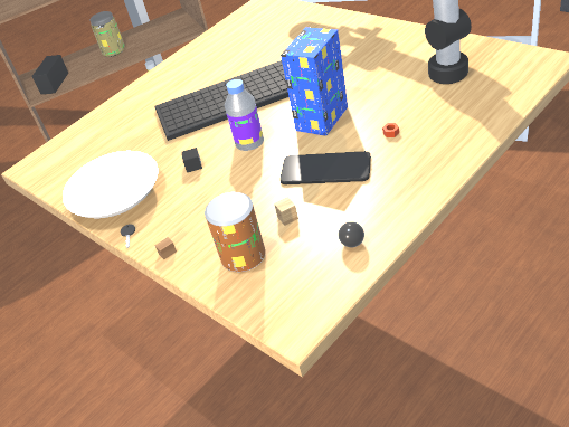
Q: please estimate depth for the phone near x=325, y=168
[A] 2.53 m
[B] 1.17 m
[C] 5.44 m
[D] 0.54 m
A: B
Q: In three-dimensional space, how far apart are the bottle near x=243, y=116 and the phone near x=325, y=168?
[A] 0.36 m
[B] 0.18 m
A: B
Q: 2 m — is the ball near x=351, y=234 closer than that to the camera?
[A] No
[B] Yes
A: B
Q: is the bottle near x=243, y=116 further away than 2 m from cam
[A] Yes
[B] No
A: B
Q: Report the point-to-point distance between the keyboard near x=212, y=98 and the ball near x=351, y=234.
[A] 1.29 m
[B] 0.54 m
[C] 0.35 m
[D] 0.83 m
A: B
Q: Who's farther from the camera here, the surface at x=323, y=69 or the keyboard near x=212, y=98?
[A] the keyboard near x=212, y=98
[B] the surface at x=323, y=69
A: A
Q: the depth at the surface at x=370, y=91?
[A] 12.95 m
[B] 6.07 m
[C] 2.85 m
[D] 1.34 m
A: D
